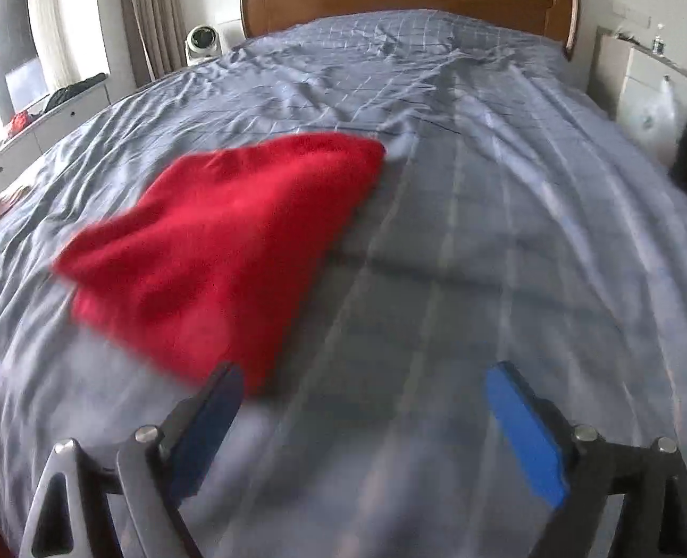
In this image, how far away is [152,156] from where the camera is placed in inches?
14.64

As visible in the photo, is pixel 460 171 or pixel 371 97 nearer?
pixel 460 171

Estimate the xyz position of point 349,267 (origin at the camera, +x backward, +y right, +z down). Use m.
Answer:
(-0.210, 0.004, -0.007)

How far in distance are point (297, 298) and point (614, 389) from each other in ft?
0.65

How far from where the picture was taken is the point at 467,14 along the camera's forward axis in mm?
1053

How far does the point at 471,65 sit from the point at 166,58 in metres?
2.07

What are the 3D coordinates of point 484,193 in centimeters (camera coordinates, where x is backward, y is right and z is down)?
(-26.4, 12.4, -7.6)

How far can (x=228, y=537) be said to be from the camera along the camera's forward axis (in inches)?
4.11

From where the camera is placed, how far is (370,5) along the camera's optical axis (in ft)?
3.79

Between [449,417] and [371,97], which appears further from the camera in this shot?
[371,97]

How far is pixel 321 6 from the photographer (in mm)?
1224

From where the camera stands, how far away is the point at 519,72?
0.70 metres

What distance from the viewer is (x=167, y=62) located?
5.466 feet

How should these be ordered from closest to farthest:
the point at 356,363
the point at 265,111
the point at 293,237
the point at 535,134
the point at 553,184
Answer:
the point at 356,363, the point at 293,237, the point at 553,184, the point at 535,134, the point at 265,111

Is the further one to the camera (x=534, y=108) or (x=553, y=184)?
(x=534, y=108)

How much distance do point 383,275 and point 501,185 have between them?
0.540 ft

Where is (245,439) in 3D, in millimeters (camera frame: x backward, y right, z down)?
(-136, -47, 75)

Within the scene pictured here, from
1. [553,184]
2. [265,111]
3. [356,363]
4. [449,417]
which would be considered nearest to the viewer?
[449,417]

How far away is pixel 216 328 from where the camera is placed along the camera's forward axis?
0.508ft

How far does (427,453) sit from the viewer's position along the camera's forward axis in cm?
12.9

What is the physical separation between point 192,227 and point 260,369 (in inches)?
4.29

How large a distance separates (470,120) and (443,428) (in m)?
0.40

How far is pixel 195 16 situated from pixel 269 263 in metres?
2.44
